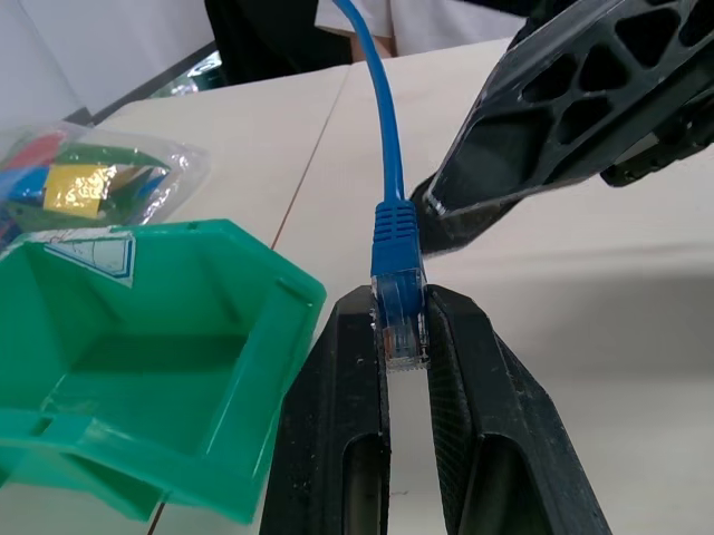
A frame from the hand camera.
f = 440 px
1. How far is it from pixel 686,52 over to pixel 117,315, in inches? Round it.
Roughly 11 in
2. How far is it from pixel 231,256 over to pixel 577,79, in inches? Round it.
Roughly 6 in
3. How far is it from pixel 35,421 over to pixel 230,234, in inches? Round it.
Roughly 4 in
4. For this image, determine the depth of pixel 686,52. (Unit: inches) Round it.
Roughly 3 in
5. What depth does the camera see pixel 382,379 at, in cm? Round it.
Roughly 7 cm
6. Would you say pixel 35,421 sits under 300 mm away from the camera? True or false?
True
